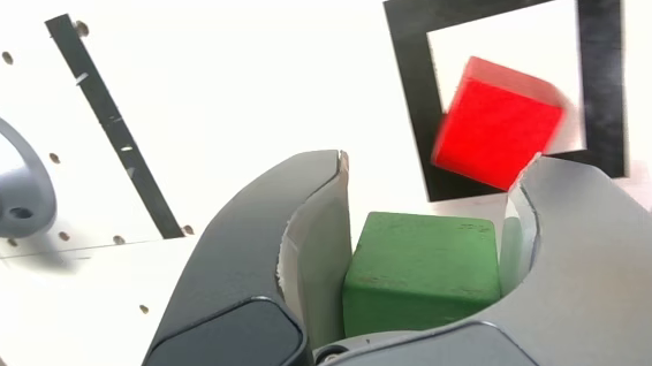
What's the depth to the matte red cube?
177 millimetres
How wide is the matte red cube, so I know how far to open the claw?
41 millimetres
